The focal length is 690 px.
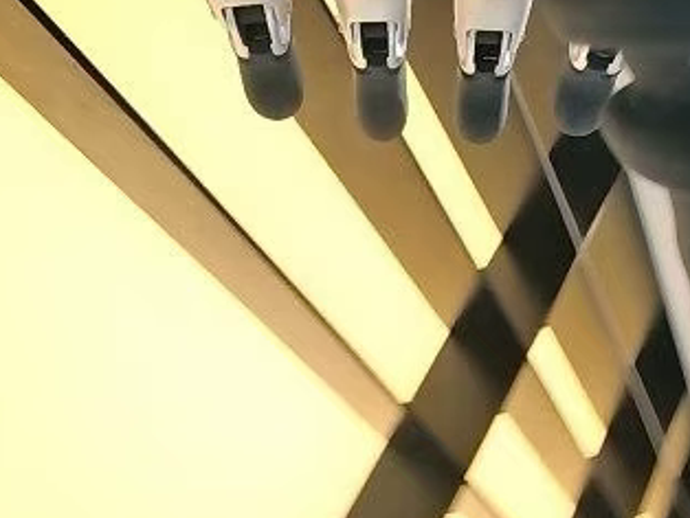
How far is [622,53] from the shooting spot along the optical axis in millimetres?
65

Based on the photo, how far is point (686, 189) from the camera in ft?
0.234

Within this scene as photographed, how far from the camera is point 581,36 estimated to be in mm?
68

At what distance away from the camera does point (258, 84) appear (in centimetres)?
15.6

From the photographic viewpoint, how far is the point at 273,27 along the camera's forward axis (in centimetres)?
14.4

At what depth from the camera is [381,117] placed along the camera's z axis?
0.573 feet
